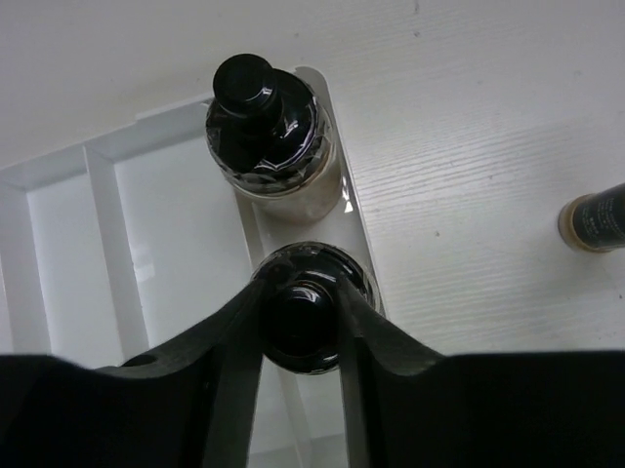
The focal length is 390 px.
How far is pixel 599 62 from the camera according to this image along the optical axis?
273mm

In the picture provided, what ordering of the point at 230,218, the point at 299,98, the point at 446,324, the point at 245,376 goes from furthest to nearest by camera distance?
the point at 230,218 → the point at 446,324 → the point at 299,98 → the point at 245,376

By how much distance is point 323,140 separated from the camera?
0.184 m

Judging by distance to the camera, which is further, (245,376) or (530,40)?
(530,40)

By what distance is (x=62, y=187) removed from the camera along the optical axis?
12.10 inches

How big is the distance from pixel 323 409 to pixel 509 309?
0.469ft

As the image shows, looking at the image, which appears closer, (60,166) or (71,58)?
(60,166)

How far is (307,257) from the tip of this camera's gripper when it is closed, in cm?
1.3

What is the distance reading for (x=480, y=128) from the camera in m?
0.276

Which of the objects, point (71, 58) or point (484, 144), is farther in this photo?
point (71, 58)

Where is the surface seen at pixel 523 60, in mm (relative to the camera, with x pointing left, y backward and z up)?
(-153, -279, 129)

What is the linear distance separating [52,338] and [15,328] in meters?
0.027

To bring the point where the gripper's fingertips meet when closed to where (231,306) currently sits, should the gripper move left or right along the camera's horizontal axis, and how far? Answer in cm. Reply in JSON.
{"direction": "left", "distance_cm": 1.9}

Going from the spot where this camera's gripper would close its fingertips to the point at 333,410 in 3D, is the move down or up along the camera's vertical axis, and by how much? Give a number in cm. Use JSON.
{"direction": "down", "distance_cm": 9.9}

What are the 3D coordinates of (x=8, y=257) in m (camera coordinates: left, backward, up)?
(0.227, -0.282, -0.016)

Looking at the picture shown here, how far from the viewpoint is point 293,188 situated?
0.193m

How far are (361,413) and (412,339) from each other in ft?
0.095

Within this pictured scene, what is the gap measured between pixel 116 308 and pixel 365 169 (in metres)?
0.202

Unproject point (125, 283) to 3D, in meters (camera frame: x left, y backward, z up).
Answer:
(0.141, -0.287, -0.035)

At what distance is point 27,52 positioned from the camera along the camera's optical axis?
331 millimetres

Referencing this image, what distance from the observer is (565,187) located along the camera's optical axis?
0.867ft

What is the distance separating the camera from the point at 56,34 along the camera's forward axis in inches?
12.99

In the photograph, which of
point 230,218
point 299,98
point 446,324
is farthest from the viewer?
point 230,218

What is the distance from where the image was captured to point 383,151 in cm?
28.2

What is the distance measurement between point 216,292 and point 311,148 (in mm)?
149

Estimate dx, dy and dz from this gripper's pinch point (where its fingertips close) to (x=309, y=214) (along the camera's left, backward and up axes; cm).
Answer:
(-0.2, -10.4, 3.4)
